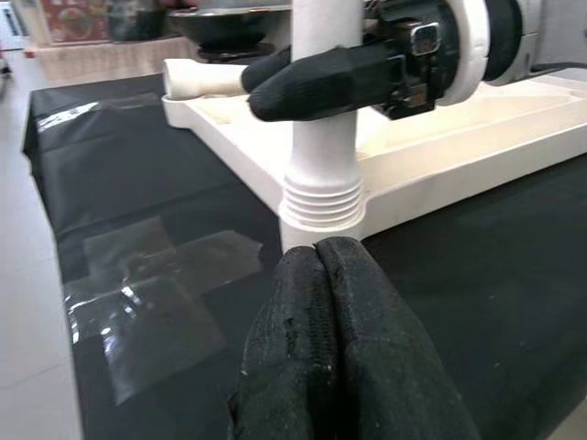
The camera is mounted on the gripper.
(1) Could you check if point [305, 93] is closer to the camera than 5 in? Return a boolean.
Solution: false
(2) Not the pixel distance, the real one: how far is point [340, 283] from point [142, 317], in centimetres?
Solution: 17.9 cm
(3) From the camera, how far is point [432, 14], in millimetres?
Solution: 174 mm
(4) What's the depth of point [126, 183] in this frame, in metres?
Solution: 0.356 m
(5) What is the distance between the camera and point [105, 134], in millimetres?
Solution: 463 mm
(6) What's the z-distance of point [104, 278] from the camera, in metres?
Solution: 0.245 m
